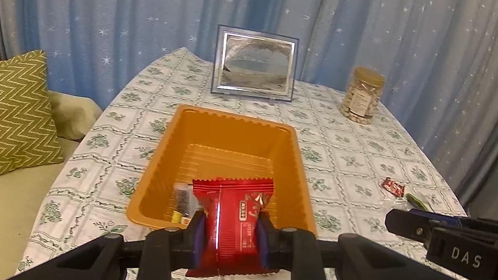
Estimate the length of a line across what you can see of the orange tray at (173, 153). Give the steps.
True span ~ 22.1 cm
Opposite edges: (147, 166), (304, 171)
Span in pixels = sqrt((304 - 147)**2 + (171 - 166)**2) = 157 px
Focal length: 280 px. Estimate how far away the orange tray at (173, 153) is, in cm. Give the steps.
Distance from the camera = focal length * true span / span in pixels = 280 * 22.1 / 157 = 39.4 cm
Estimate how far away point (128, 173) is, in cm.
41.4
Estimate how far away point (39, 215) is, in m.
0.32
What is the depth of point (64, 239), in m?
0.29
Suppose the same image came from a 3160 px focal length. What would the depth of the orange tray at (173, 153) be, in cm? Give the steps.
Distance from the camera = focal length * true span / span in pixels = 3160 * 22.1 / 157 = 444.8 cm
